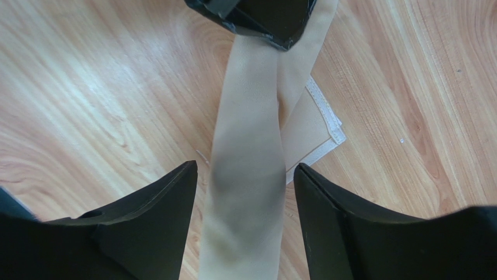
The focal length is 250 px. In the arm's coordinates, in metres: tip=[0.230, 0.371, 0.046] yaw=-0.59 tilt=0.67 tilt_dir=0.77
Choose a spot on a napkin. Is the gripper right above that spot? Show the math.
Napkin: at (248, 174)
Where the gripper would land: (243, 168)
Error right in the image ≈ 0.000 m
Error up in the image ≈ 0.002 m
Image right, in the arm's axes = (cos(yaw), sin(yaw)) = (cos(-0.59), sin(-0.59)) = (0.831, -0.556)
Image up, in the arm's axes = (-sin(yaw), cos(yaw)) = (0.556, 0.831)
Move = error right × image right + error up × image up = 0.000 × (0.831, -0.556) + 0.002 × (0.556, 0.831) = (0.001, 0.002) m
New position = tip + move = (0.230, 0.371) + (0.001, 0.002) = (0.231, 0.373) m
Length of the move = √(0.001² + 0.002²) = 0.002 m
Lined up (within 0.02 m)? 0.002 < 0.02, so yes
